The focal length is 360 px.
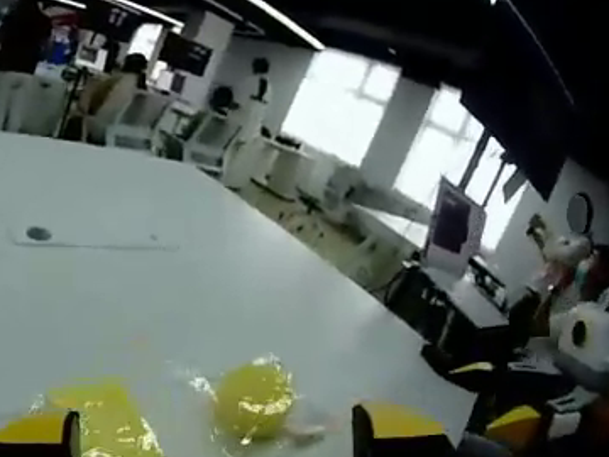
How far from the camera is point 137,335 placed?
0.365 m

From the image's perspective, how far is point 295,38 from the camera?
18.776ft

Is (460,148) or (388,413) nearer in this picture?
(388,413)

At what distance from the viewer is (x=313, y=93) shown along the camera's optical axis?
5.631m

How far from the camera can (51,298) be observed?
33.3cm

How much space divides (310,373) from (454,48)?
4544 millimetres

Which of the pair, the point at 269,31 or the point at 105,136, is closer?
the point at 105,136

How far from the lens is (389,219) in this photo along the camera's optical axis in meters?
2.672

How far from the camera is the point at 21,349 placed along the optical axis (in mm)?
248

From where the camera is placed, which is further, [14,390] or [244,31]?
[244,31]

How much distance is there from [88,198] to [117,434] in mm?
551

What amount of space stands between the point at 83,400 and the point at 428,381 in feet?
1.957

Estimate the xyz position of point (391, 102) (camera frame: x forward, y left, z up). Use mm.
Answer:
(5091, -1386, 1873)

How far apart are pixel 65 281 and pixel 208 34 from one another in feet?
22.499

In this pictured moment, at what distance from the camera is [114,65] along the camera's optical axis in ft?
9.684

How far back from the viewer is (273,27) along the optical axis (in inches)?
222.62

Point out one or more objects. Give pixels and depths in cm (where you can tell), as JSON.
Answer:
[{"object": "flat cable cover", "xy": [93, 237]}, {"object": "round block", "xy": [254, 395], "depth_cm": 32.7}, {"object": "squarish block", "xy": [107, 439], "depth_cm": 19.4}]

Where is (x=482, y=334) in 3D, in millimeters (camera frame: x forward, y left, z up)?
(785, -457, -246)
